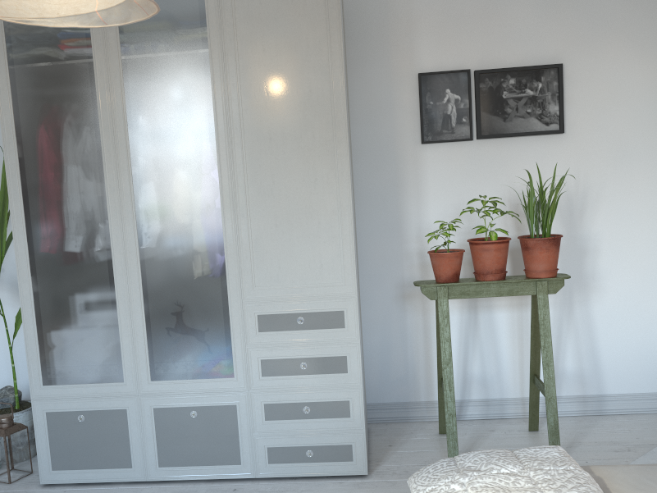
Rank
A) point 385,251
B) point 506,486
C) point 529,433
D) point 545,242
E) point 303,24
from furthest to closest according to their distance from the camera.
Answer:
point 385,251 → point 529,433 → point 545,242 → point 303,24 → point 506,486

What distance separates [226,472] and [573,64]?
2.50 m

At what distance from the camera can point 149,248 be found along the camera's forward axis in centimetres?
543

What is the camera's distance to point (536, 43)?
3.57 m

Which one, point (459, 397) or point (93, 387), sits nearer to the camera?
point (93, 387)

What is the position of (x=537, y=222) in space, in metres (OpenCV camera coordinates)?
(0.92, -0.10, 3.25)

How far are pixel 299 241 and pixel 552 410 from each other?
1289mm

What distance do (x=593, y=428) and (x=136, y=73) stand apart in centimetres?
432

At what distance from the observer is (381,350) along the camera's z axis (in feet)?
12.3

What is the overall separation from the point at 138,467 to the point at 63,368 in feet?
9.16

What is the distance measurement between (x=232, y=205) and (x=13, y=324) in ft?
5.47

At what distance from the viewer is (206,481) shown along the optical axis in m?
3.09

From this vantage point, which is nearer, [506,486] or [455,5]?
[506,486]

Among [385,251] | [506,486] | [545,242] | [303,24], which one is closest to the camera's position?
[506,486]

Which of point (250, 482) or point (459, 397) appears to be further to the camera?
point (459, 397)

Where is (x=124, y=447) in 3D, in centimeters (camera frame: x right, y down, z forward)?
(-88, 87, 309)

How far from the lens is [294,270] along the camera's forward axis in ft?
9.78

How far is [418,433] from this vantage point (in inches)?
139

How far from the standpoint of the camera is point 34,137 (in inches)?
236

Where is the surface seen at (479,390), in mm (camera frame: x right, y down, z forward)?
(773, 740, 3737)

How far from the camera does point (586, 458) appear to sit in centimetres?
312

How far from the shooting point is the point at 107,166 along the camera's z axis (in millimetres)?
2977

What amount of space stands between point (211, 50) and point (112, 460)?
1.78 m
